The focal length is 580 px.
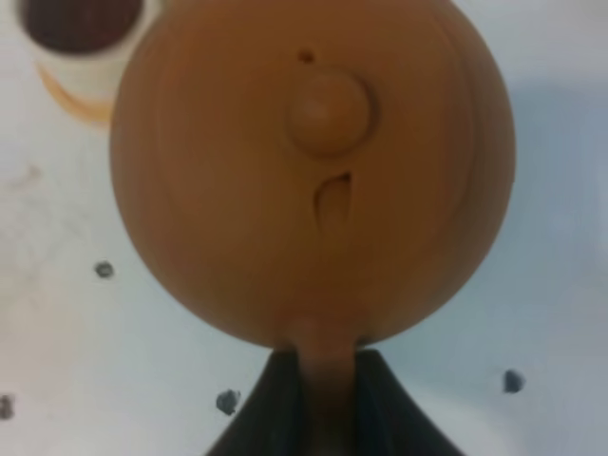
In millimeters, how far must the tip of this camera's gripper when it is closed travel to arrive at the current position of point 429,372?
140

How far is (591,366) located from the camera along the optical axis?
9.90 inches

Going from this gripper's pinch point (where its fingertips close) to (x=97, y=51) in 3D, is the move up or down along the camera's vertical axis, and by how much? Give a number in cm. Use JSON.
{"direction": "up", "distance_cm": 9.7}

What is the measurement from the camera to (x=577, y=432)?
0.811 ft

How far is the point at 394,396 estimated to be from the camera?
96 mm

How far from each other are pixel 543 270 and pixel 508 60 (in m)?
0.10

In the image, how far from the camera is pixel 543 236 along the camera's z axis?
25.8cm

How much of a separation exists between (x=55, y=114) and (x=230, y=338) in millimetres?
123

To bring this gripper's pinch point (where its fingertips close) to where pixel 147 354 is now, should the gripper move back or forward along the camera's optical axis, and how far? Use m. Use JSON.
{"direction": "forward", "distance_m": 0.123}

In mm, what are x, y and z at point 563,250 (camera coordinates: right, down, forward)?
(113, 9, 257)

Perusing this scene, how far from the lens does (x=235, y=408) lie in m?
0.24

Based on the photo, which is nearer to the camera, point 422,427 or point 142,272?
point 422,427

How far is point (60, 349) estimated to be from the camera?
24.1cm

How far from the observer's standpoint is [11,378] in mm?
239

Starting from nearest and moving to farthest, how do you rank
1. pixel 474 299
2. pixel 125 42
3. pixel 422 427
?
pixel 422 427, pixel 125 42, pixel 474 299

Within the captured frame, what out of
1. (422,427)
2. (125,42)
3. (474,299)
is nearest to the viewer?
(422,427)

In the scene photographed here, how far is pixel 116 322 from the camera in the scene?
0.24 m

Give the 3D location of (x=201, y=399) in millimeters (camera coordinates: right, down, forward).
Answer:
(-43, 70, 241)

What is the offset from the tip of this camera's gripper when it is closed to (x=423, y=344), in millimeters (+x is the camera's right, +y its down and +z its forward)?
(48, 19, 128)

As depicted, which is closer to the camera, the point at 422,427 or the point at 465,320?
the point at 422,427

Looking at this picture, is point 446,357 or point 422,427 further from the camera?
point 446,357

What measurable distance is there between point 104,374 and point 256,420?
0.17 meters

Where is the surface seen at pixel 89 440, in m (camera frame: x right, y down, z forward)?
(-0.088, 0.086, 0.237)

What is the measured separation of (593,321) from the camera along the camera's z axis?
0.25m

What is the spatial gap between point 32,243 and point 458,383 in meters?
0.19
